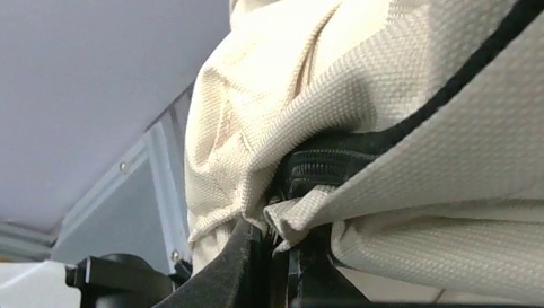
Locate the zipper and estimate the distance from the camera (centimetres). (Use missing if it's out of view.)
(323, 160), 10.7 cm
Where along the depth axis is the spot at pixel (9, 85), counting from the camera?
47.1 cm
